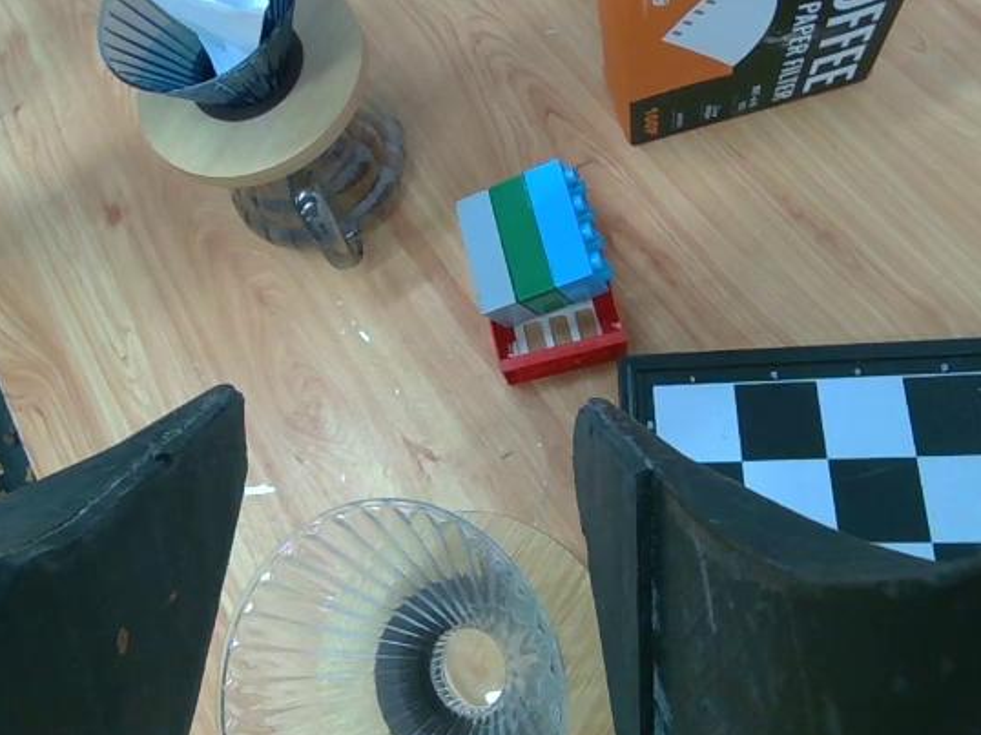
> lateral offset of the checkerboard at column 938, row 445 from the gripper fingers? Roughly is fine. Tell me briefly.
About 0.22 metres right.
> Is the checkerboard beyond where the jaws end up after a 0.04 metres advance along their pointing direction? Write 1 for yes and 0 for no.
1
